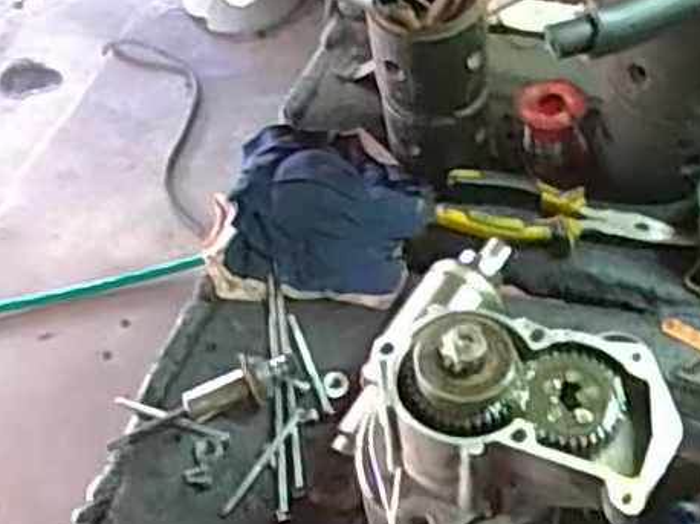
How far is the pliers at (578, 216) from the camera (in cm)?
71.8
